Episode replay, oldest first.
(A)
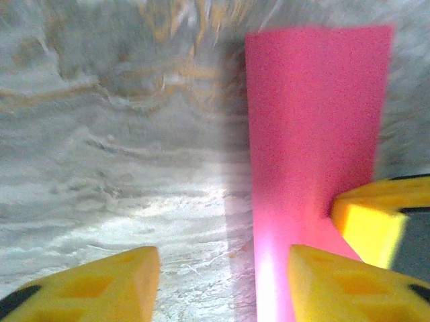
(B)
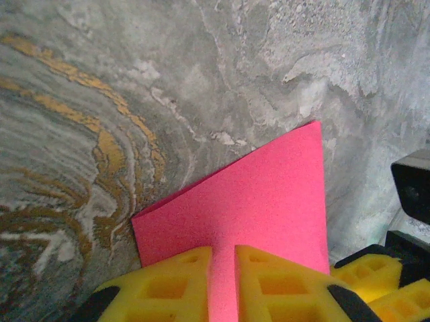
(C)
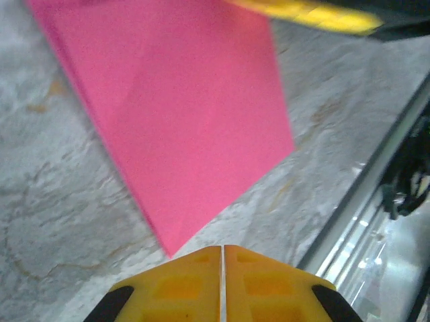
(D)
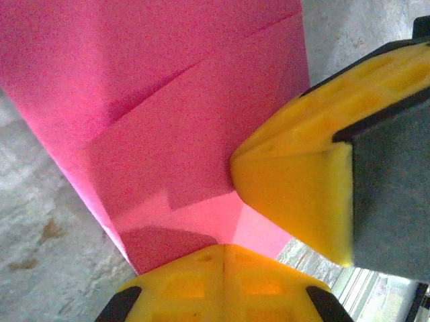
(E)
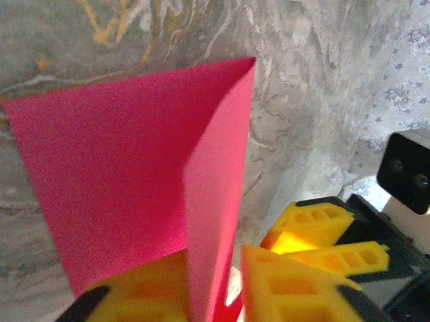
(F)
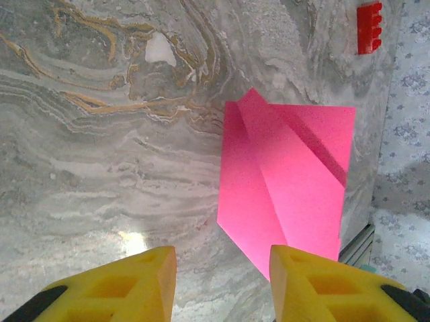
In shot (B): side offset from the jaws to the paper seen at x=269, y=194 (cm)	right by 2.0
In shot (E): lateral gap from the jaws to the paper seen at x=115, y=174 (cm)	left by 3.1
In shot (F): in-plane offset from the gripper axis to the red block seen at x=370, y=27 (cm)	right by 20.8; up by 8.3
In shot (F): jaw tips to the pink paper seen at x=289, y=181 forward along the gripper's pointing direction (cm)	9.2
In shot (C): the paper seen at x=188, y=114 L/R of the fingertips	left
